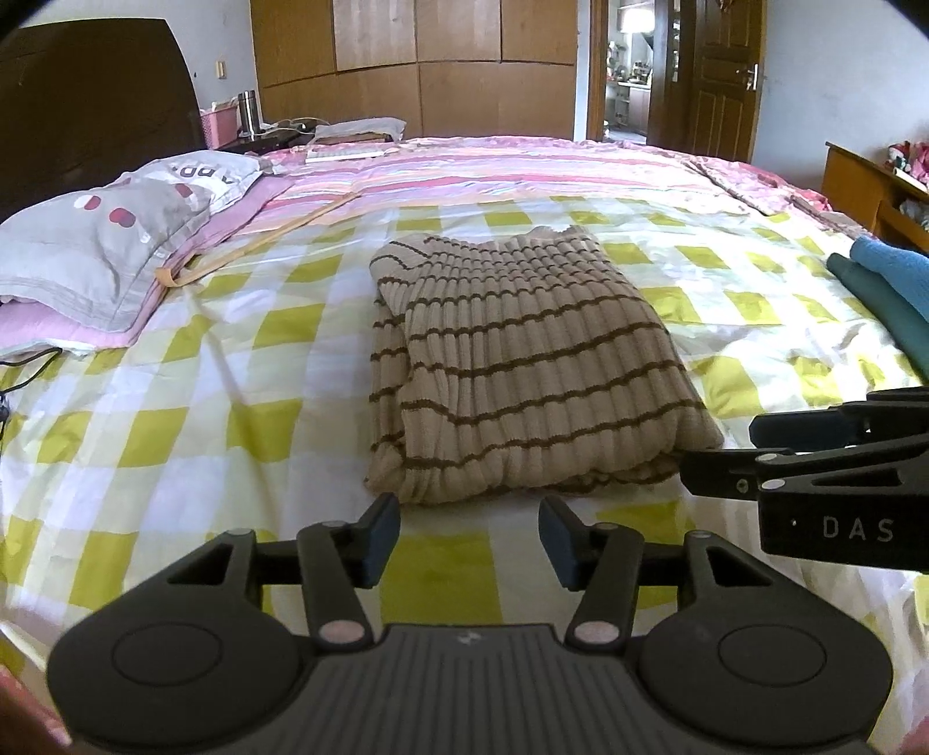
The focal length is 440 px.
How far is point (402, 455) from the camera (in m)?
0.197
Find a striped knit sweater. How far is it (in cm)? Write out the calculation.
Position in the image: (521, 363)
Edge pixels: (372, 372), (677, 355)
Size in pixels = √((677 - 372)² + (372 - 355)²) = 305 px
Real size ≈ 16.8 cm
Depth = focal length · real size / size in pixels = 440 · 16.8 / 305 = 24.2 cm
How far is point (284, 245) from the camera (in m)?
0.500
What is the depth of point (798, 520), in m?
0.081
